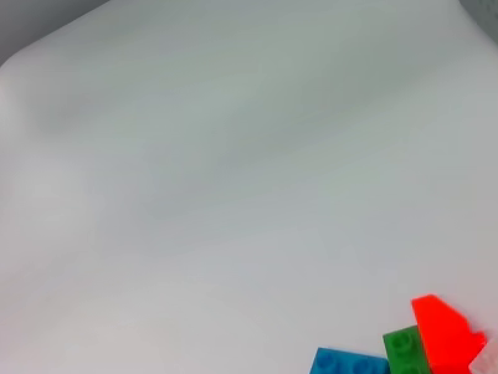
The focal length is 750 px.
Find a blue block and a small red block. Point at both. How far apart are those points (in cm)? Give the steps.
Blue block: at (333, 360), depth ~ 30.9 cm
Small red block: at (452, 346), depth ~ 29.0 cm
Difference in the image plane ~ 4.5 cm
Depth difference = 30.9 - 29.0 = 1.9 cm
Total distance = sqrt(difference in the image plane**2 + depth difference**2) = sqrt(4.5**2 + 1.9**2) = 4.9 cm
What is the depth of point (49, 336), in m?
0.411
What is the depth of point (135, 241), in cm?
43.7
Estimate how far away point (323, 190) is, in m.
0.401
